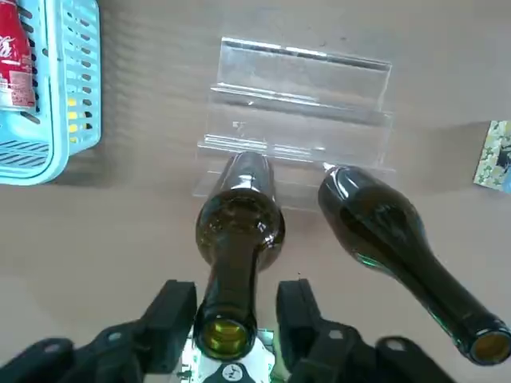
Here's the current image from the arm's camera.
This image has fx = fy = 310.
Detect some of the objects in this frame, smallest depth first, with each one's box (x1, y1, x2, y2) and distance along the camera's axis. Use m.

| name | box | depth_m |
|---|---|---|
| dark green glass bottle | [319, 167, 511, 365] | 0.287 |
| light blue plastic basket | [0, 0, 101, 186] | 0.543 |
| clear acrylic rack | [194, 38, 393, 210] | 0.562 |

